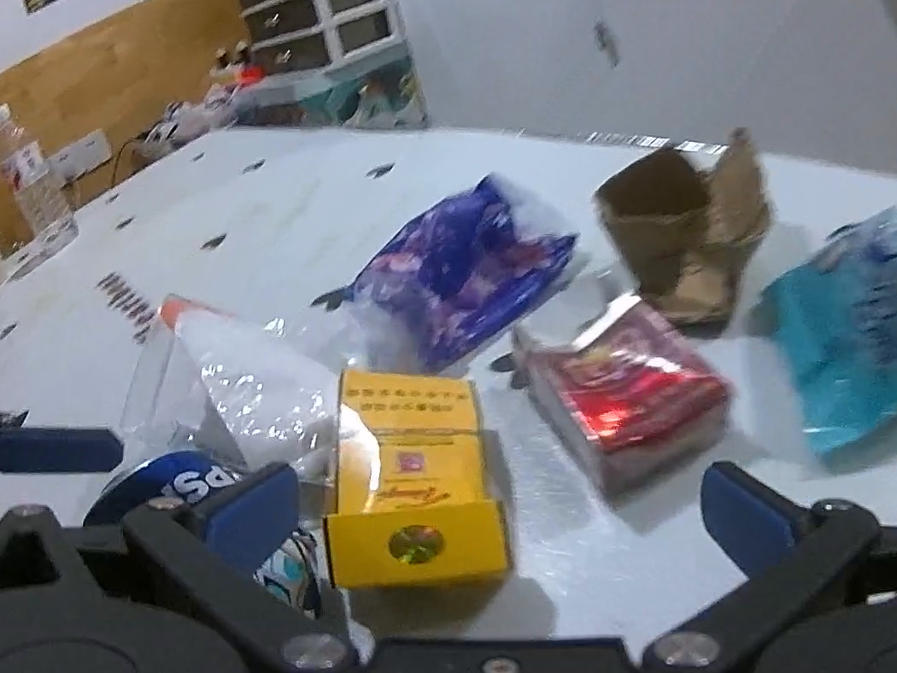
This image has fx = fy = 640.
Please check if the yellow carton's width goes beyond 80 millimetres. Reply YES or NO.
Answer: NO
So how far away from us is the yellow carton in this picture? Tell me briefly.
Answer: I'd estimate 178 millimetres.
